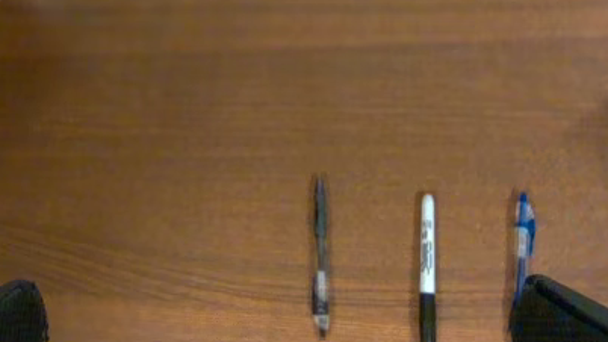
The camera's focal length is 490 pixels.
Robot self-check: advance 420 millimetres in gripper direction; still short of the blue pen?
no

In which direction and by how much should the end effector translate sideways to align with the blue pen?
right by 210 millimetres

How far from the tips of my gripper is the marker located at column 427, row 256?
361 millimetres

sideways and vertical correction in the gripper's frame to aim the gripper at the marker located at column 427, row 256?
right by 125 millimetres, down by 214 millimetres

